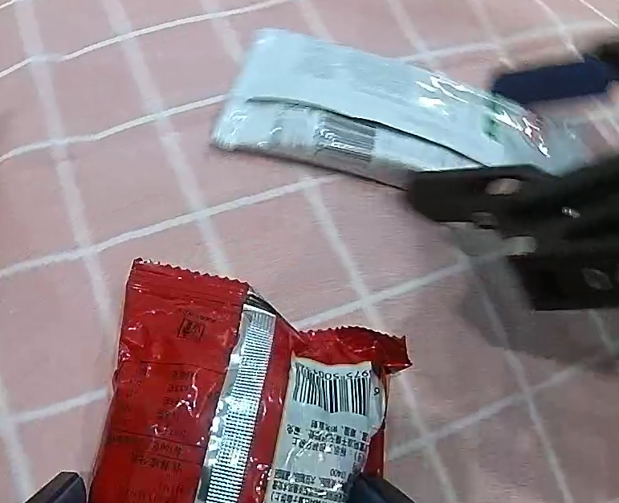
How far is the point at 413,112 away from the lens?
0.206 meters

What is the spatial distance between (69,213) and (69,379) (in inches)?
2.14

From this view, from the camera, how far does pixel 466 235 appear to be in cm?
19.3

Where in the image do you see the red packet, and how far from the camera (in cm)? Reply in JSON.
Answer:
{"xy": [222, 451], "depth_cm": 12.3}

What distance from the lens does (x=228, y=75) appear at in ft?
0.696

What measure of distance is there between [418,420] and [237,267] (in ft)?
0.226

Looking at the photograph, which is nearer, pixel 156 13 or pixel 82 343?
pixel 82 343

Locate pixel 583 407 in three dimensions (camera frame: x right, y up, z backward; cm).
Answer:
(8.8, -4.5, -17.1)

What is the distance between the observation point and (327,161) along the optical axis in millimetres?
198

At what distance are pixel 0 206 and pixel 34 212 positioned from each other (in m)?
0.013

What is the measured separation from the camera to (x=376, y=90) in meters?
0.210

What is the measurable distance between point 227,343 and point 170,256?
4.8 centimetres

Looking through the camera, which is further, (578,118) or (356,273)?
(578,118)

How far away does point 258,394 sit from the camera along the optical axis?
0.431 feet

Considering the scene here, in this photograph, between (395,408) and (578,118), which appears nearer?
(395,408)

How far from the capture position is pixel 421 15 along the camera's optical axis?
9.60 inches

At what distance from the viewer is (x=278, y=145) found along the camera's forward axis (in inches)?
7.77

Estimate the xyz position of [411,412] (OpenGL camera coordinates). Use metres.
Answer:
(0.029, -0.044, -0.163)
